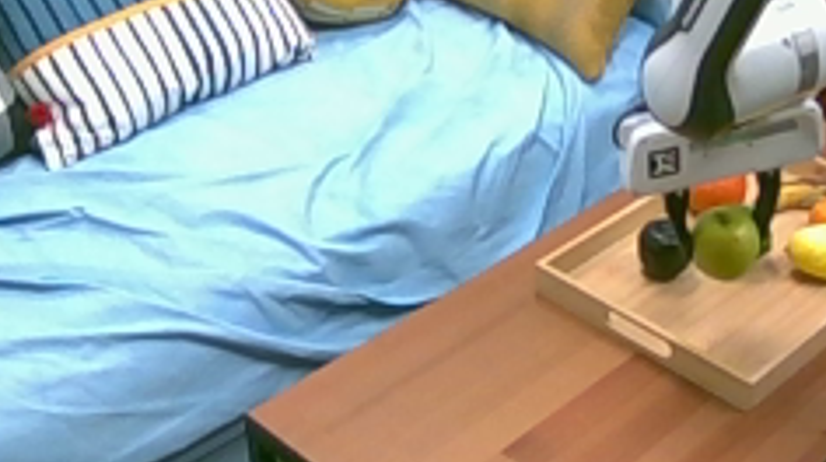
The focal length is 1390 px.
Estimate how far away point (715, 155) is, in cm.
132.2
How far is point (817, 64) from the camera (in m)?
1.153
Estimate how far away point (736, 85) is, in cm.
111.1
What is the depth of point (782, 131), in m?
1.326
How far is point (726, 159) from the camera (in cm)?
132.7
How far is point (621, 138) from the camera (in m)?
1.305
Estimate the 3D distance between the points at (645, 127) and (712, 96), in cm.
19.6
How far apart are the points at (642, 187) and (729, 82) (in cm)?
23.8
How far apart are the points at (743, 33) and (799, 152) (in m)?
0.309
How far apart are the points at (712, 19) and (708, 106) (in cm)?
7.5
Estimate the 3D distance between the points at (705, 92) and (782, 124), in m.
0.236
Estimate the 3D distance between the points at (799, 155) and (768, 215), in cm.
7.4
